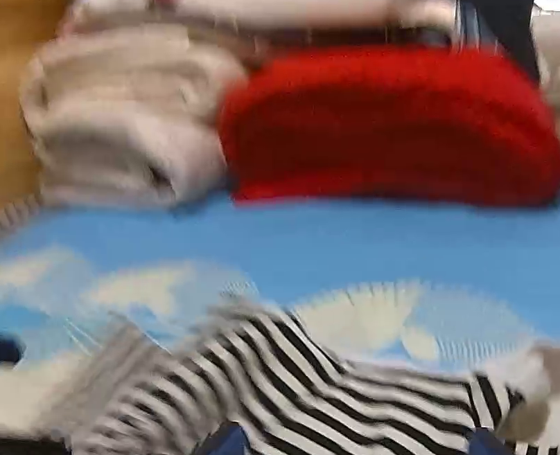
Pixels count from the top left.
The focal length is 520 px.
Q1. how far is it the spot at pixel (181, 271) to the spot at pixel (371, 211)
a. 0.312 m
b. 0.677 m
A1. a.

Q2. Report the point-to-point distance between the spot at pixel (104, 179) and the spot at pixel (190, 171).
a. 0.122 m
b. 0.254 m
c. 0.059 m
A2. b.

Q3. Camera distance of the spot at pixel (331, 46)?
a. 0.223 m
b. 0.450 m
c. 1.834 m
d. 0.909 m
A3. d.

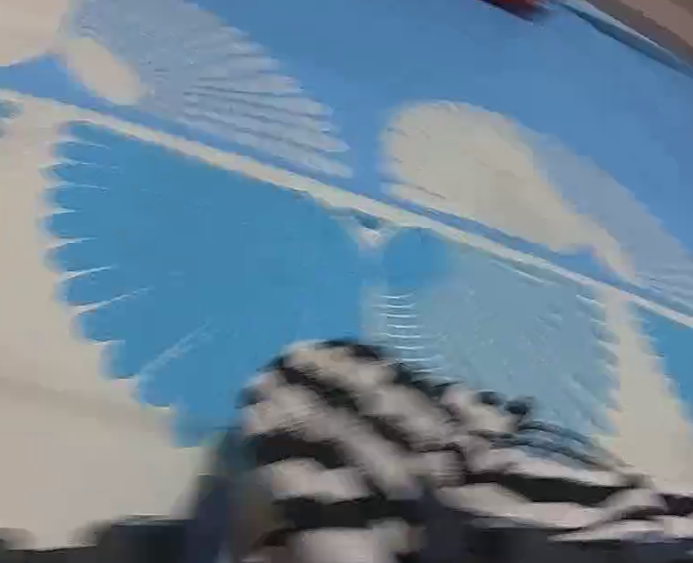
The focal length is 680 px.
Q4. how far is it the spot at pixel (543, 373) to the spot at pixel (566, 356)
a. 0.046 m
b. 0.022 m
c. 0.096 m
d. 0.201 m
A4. b.

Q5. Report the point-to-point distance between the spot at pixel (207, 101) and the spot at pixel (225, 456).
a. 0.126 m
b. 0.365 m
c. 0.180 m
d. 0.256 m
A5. c.

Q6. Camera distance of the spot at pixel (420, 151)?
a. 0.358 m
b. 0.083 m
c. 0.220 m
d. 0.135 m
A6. a.

